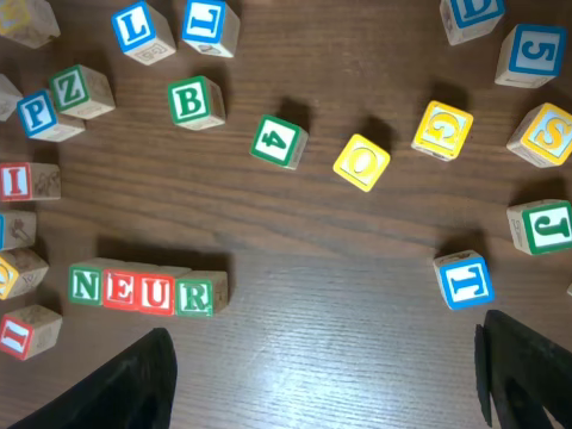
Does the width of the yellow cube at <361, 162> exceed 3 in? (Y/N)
N
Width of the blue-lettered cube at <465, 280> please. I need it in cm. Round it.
I'd say 3 cm.
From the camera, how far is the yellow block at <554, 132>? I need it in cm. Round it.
About 24 cm.
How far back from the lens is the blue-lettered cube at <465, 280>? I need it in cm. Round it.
I'd say 25 cm.
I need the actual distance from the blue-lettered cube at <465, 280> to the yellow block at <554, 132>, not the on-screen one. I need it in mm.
Close to 109 mm.
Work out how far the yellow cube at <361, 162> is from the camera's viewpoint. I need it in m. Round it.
Estimated at 0.26 m.
